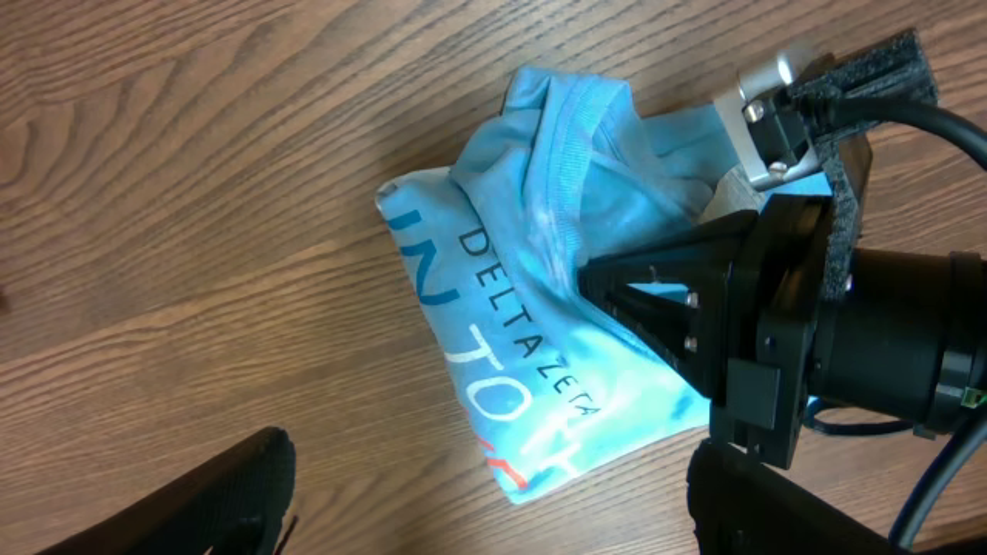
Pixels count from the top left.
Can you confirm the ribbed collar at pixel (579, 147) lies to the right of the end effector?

Yes.

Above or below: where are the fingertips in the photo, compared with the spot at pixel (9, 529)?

In the photo, the fingertips are above the spot at pixel (9, 529).

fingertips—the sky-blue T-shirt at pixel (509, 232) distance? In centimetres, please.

It's 15.6 centimetres.

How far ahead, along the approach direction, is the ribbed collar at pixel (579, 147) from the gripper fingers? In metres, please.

Roughly 0.175 metres.

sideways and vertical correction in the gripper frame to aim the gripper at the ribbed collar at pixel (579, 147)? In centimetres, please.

It's 4.1 centimetres to the right and 2.3 centimetres up.

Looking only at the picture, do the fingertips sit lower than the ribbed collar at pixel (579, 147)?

Yes.

